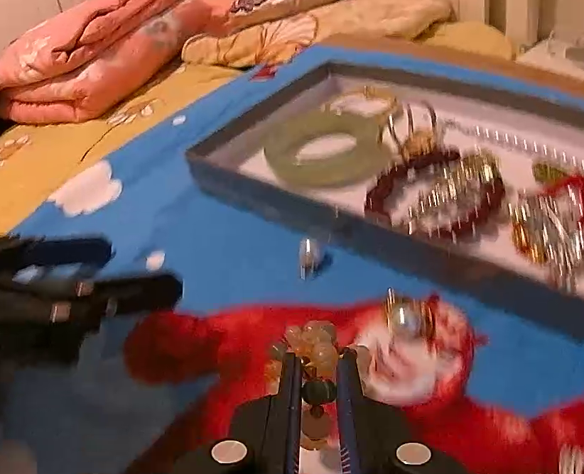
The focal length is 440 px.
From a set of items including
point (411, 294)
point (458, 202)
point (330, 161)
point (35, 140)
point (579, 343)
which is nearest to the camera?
point (579, 343)

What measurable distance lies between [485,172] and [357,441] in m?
0.194

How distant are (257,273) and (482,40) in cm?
88.8

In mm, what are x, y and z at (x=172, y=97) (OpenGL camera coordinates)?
(-272, 318, -935)

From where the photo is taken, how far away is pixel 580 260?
186 millimetres

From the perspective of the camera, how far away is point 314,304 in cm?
21.2

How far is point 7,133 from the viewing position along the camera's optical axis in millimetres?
1119

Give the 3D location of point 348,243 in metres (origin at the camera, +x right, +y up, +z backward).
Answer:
(0.029, -0.003, -0.228)

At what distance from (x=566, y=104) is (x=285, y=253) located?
0.726ft

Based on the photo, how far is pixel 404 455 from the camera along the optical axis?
2.83 inches

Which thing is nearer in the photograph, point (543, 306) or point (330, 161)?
point (543, 306)

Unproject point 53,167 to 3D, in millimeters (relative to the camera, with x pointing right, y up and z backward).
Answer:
(-512, 155, -834)

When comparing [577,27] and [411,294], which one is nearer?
[411,294]

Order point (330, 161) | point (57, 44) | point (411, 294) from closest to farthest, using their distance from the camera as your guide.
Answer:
point (411, 294), point (330, 161), point (57, 44)

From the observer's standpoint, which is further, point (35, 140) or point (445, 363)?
point (35, 140)

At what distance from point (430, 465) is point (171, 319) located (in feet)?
0.586

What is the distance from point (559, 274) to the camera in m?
0.183

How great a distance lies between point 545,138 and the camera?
27.4 centimetres

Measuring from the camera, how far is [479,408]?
6.08 inches

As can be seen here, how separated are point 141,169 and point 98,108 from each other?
759mm

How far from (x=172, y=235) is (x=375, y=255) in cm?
13.2

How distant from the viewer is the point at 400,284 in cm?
21.0

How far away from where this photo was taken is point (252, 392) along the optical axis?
18.3 centimetres
